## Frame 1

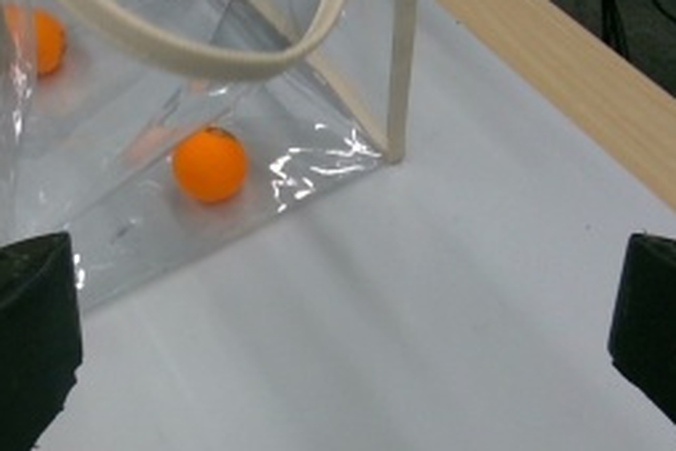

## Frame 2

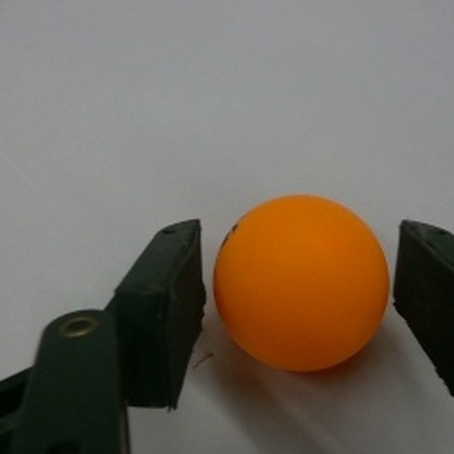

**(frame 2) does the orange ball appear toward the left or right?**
Right

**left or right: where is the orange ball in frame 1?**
Left

